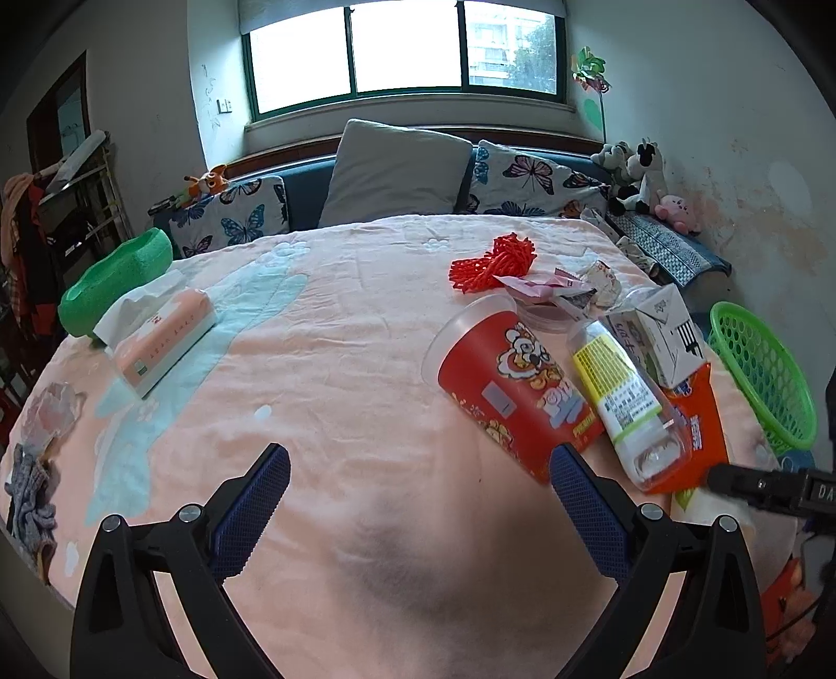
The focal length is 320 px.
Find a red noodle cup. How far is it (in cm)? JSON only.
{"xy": [515, 387], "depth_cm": 18.5}
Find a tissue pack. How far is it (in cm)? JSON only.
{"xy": [162, 340], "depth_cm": 29.4}
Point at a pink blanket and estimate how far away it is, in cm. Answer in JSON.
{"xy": [340, 408], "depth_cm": 26.0}
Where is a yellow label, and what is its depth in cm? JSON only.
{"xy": [625, 400], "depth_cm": 16.5}
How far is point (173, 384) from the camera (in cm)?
29.4
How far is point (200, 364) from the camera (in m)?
0.317
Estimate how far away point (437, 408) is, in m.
0.255
